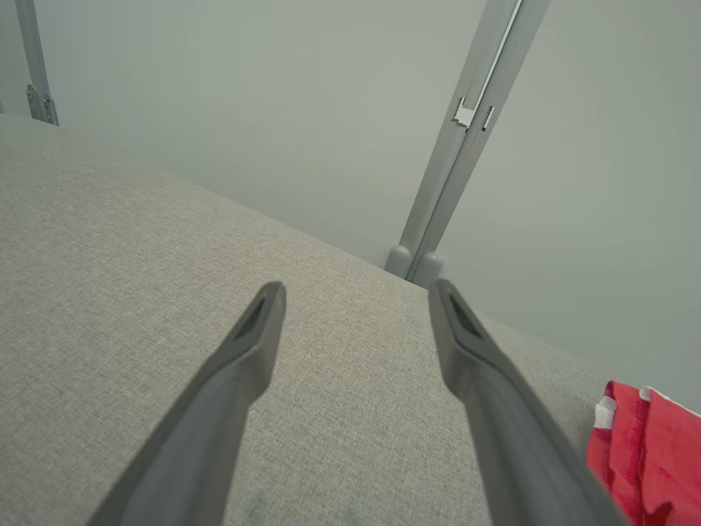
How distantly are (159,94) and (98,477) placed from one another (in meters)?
0.749

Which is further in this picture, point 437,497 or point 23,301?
point 23,301

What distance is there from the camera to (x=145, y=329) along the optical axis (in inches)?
8.99

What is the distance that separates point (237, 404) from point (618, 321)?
0.682m

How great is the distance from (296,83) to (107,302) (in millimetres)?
480

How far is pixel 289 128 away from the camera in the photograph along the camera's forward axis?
0.630m

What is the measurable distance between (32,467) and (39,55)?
3.385 ft

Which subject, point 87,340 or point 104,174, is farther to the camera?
point 104,174

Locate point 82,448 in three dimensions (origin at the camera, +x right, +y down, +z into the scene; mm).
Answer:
(-129, 90, 168)

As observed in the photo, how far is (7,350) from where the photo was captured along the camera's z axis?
0.195m

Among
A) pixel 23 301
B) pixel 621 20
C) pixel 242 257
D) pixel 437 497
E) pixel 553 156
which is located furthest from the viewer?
pixel 553 156

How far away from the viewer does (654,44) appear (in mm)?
409

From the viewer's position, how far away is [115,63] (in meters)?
0.714

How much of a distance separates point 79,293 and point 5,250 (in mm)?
76

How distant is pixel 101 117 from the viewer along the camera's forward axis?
2.641 ft

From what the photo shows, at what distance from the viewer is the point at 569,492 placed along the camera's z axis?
5.4cm

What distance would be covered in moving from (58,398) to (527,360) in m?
0.333

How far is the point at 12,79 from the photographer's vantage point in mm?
779

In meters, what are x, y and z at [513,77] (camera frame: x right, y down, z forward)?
(0.218, -0.248, 0.480)

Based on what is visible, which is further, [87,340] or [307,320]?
[307,320]

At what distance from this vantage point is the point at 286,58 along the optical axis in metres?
0.575

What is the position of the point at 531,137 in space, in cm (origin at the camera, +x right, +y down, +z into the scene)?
(25.4, -17.6, 50.6)

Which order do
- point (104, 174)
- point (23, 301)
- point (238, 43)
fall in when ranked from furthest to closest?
point (238, 43)
point (104, 174)
point (23, 301)
